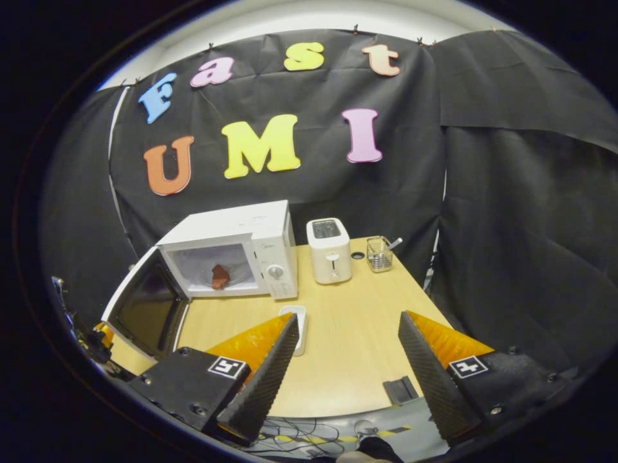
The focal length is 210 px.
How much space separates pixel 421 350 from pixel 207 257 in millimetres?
852

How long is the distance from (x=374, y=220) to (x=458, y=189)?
19.05 inches

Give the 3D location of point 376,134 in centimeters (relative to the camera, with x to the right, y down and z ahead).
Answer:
(30.1, -53.4, 83.3)

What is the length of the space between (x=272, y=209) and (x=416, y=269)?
1030mm

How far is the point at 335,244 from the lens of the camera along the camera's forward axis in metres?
0.615

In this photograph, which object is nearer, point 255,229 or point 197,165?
point 255,229

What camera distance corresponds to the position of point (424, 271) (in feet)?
3.937

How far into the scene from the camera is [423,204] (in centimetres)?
96.1

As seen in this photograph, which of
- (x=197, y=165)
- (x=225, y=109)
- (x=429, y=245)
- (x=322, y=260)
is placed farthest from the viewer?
(x=429, y=245)

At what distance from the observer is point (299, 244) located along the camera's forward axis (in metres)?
1.043

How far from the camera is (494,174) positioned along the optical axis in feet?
1.755

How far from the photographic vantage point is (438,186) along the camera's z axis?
0.904m

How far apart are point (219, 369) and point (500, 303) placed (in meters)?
1.057

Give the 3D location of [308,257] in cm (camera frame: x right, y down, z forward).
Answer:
(-0.5, 12.5, 86.2)

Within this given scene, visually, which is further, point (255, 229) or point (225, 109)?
point (225, 109)

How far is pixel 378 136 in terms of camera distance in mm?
836

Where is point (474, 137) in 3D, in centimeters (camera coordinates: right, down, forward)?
(69.5, -48.4, 57.5)

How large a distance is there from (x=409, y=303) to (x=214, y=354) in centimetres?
59.1

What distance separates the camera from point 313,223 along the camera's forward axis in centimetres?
79.6

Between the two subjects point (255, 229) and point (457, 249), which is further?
point (457, 249)

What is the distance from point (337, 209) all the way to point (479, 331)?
1.095 metres

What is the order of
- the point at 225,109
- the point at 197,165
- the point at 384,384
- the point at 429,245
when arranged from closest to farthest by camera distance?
the point at 384,384 → the point at 225,109 → the point at 197,165 → the point at 429,245

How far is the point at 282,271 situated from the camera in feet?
1.828
